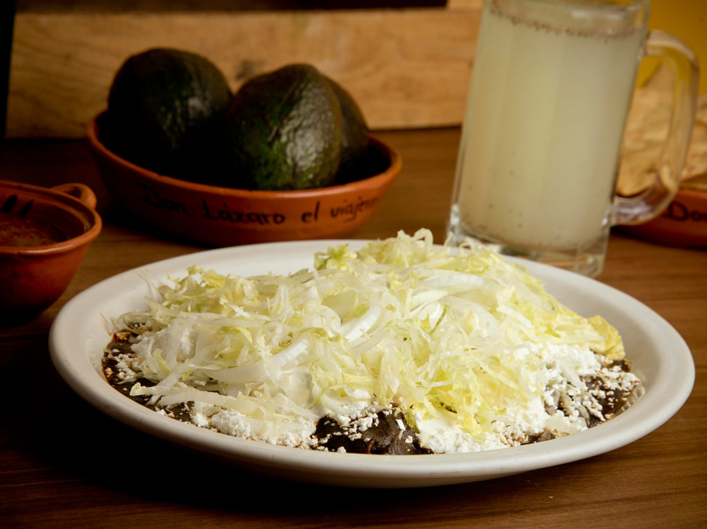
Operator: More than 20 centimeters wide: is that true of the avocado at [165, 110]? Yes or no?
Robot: no
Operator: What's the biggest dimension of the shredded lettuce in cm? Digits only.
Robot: 21.8
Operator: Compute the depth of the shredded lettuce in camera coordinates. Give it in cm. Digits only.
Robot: 57.4
